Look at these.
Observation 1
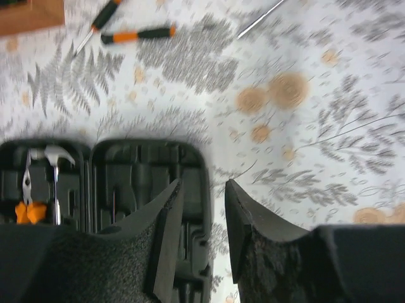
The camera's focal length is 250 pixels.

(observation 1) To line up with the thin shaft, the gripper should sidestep right.
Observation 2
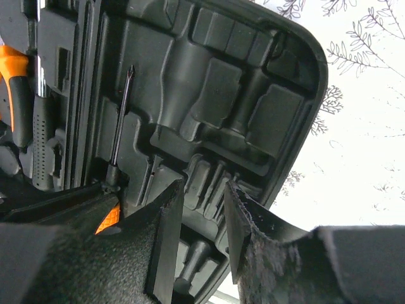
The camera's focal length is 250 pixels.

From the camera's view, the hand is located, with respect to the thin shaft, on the right.
